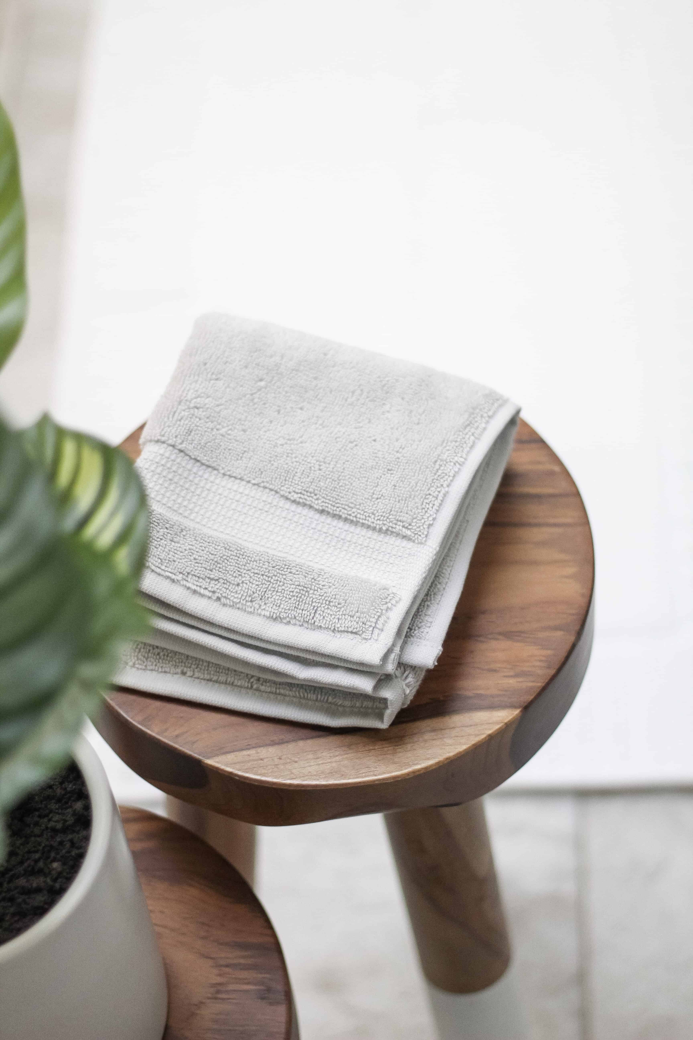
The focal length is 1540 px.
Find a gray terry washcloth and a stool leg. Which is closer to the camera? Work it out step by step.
Gray terry washcloth: pixel (309, 523), depth: about 65.1 cm
Stool leg: pixel (218, 834), depth: about 78.5 cm
Compare the depths: 65.1 < 78.5
Answer: gray terry washcloth
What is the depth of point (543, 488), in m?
0.717
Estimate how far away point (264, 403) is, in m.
0.682
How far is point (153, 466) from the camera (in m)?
0.657
